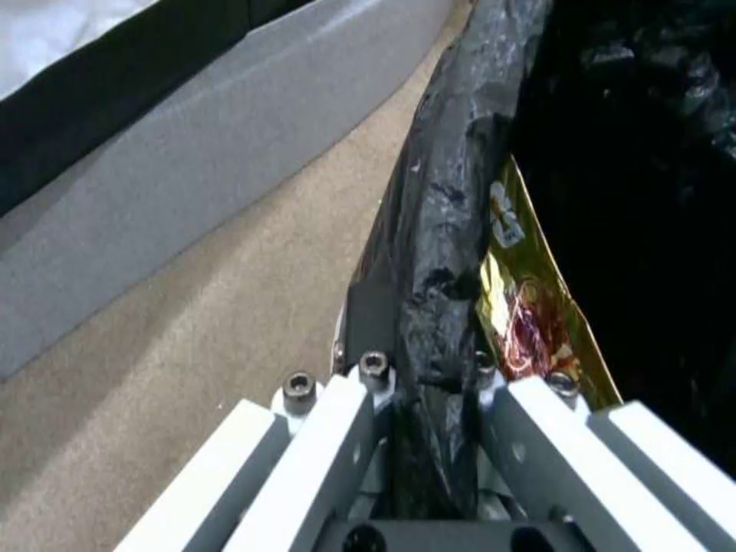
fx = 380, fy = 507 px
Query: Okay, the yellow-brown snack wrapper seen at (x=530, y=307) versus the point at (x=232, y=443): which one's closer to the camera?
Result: point at (x=232, y=443)
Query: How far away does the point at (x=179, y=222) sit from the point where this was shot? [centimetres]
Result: 50.1
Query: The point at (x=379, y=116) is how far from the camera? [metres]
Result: 0.725
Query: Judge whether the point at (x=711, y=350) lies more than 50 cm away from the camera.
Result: nope
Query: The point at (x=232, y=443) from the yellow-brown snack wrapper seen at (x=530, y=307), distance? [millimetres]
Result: 188
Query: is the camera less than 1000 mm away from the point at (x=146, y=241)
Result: yep
